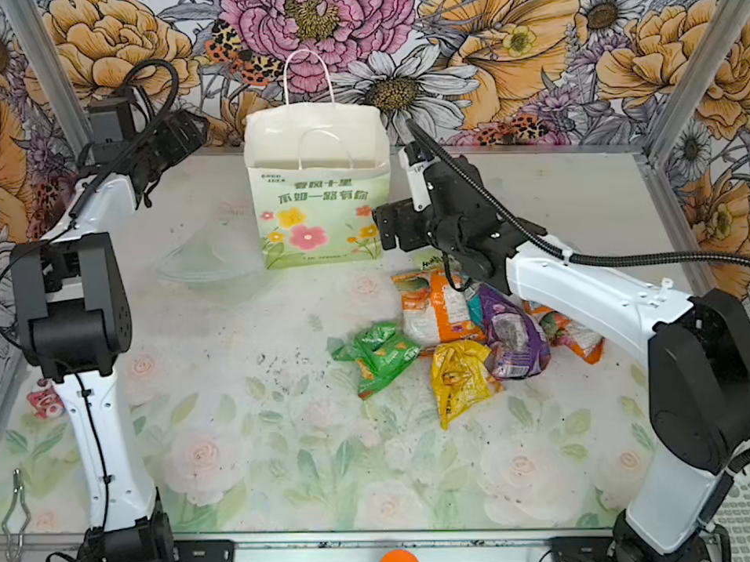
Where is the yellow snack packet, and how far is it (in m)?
(463, 380), 0.853 m
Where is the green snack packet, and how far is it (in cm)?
(381, 354), 87.2 cm
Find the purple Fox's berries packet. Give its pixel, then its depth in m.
(517, 348), 0.886 m
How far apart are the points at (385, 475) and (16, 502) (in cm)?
50.5
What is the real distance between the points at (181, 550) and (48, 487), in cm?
21.5
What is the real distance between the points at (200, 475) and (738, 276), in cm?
93.4
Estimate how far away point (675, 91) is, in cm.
116.4
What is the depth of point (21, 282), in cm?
57.8
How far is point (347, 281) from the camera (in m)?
1.043
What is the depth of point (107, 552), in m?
0.650
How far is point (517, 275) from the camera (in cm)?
63.4
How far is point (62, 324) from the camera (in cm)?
58.5
